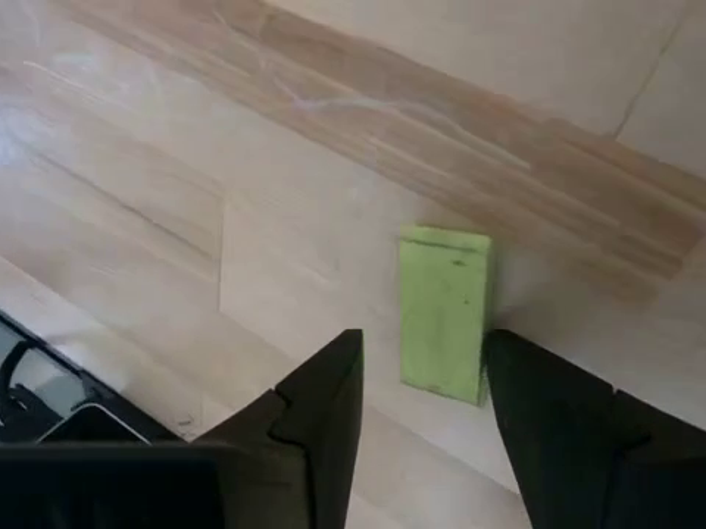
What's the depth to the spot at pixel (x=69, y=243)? 17.9cm.
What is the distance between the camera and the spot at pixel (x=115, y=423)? 21.1cm.
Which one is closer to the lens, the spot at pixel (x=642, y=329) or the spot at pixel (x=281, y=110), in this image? The spot at pixel (x=642, y=329).
